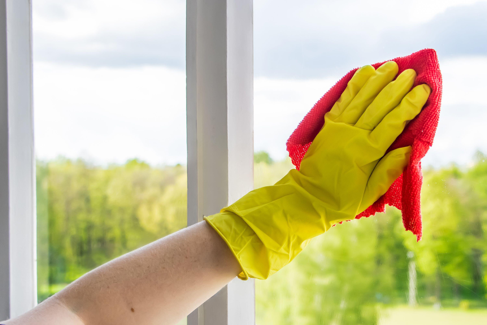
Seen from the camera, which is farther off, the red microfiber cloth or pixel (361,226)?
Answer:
pixel (361,226)
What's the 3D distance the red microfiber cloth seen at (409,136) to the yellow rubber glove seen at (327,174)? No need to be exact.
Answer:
approx. 0.09 m
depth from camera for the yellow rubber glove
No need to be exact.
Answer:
approx. 0.39 m
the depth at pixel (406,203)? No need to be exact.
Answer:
approx. 0.36 m
